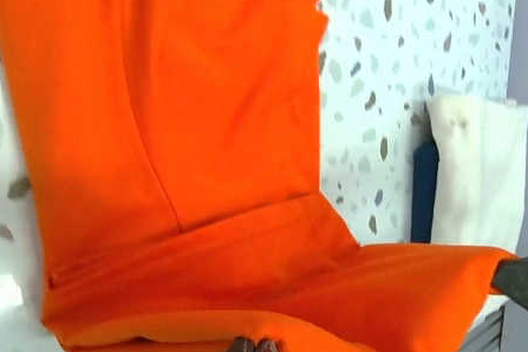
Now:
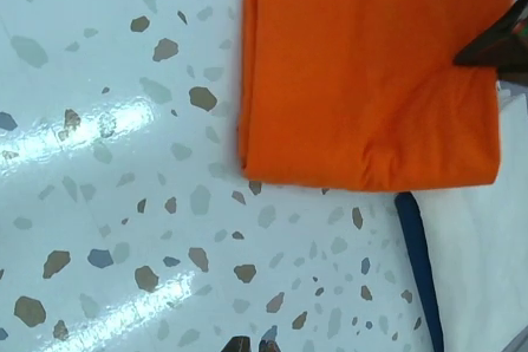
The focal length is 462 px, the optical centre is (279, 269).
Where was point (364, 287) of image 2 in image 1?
[372, 217]
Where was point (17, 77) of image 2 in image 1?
out of view
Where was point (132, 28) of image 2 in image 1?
out of view
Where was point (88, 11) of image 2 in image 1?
out of view
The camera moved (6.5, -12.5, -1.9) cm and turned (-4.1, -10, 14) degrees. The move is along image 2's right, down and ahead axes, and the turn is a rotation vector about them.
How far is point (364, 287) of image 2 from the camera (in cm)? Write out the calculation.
In image 1: (372, 217)
Lens distortion: small
Without the rotation = (372, 217) rotated by (4.1, 10, -14) degrees = (440, 147)
Disparity in y = 147 - 287 = -140 px
Pixels from centre = 147 - 269 = -122 px
Depth = (focal length × move down - pixels from centre × move ahead) / disparity = (462 × (-12.5) - (-122) × (-1.9)) / (-140) = (-5775 - 231.8) / (-140) = -6006.8 / (-140) = 42.9 cm
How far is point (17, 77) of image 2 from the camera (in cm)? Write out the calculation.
In image 1: out of view, so can't triangulate
Depth by eye ≈ 24.9 cm
